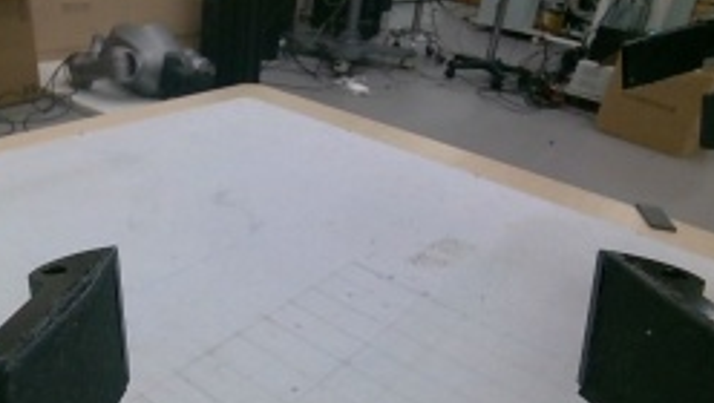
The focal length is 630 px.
nearer item, the spot at pixel [139, 70] vs the spot at pixel [223, 188]: spot at pixel [223, 188]
farther target (the spot at pixel [18, 122], the spot at pixel [499, 272]): spot at pixel [18, 122]
viewer distance to the spot at pixel [459, 335] (cm): 31.7
depth at the spot at pixel [626, 107] (cm): 281.8
